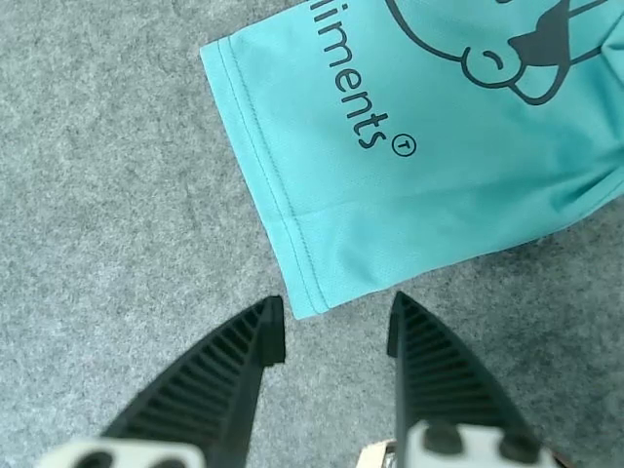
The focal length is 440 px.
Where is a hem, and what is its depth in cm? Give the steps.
Location: (262, 184)
Opposite edges: (212, 43), (313, 314)
Apparent size = sqrt((313 - 212)**2 + (314 - 43)**2) = 289 px
Real size ~ 14.1 cm
Distance from the camera = focal length * real size / apparent size = 440 * 14.1 / 289 = 21.5 cm
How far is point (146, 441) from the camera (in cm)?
8.0
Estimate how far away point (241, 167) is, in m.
0.22
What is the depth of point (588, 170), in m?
0.20
